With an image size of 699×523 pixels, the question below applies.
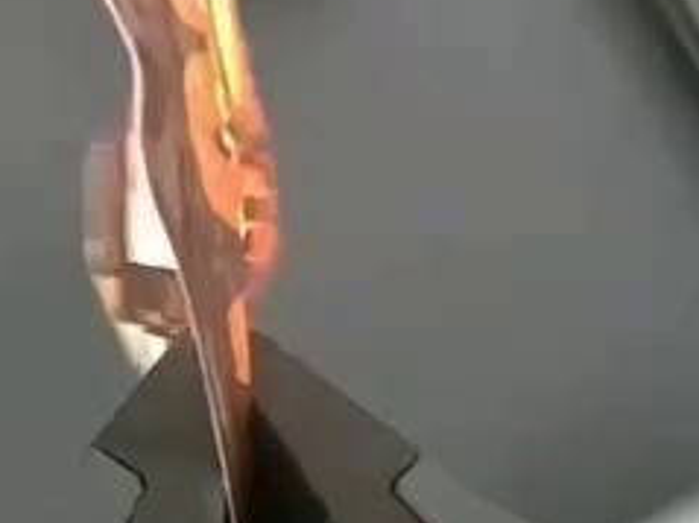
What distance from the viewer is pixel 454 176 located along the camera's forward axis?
0.34m

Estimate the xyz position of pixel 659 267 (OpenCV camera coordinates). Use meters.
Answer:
(0.104, 0.001, 0.360)

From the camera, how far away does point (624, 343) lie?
0.35m

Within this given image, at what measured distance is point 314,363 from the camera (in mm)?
320

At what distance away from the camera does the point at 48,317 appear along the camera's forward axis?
0.957 ft

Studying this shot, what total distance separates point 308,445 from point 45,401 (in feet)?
0.77

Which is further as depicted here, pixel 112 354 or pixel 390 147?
pixel 390 147

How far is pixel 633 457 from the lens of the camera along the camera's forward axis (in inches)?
13.98

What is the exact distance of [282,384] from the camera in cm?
9.0

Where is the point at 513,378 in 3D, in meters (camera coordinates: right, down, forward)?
(0.053, 0.039, 0.342)

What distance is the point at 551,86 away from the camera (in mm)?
348

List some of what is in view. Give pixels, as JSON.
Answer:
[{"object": "thin brown packet", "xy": [182, 112]}]

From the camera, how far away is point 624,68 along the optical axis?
1.171 ft

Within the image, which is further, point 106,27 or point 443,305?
point 443,305

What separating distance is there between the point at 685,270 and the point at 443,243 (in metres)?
0.09

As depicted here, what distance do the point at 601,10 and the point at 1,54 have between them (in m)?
0.21

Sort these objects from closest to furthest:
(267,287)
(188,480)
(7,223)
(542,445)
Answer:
1. (188,480)
2. (7,223)
3. (267,287)
4. (542,445)

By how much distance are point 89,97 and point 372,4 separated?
10.2 centimetres
